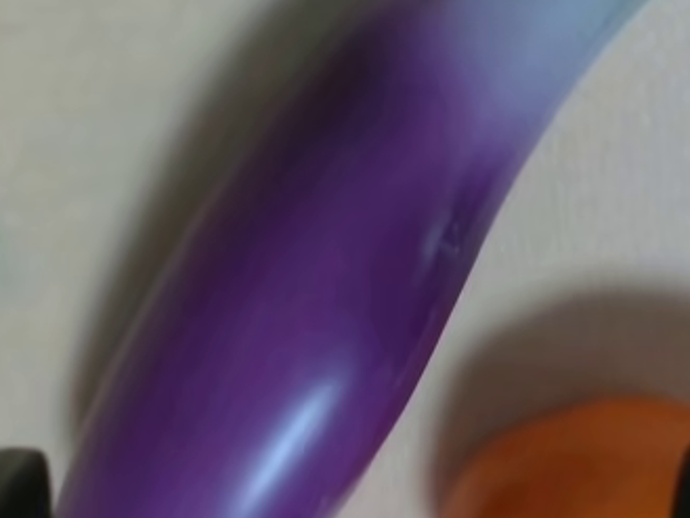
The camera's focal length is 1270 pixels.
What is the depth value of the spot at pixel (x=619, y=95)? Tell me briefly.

The spot at pixel (x=619, y=95) sits about 8.1 in away.

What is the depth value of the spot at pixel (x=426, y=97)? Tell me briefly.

The spot at pixel (x=426, y=97) sits about 6.6 in away.

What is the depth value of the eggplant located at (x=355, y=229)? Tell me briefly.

The eggplant located at (x=355, y=229) sits about 6.6 in away.

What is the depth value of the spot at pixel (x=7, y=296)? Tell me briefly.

The spot at pixel (x=7, y=296) sits about 8.6 in away.

